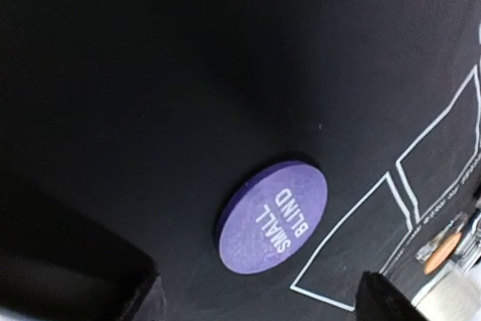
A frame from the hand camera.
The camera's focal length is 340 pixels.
How big is the gap between the gripper tips and the orange disc?
[1] 107 centimetres
[2] 41 centimetres
[3] 25 centimetres
[4] 66 centimetres
3
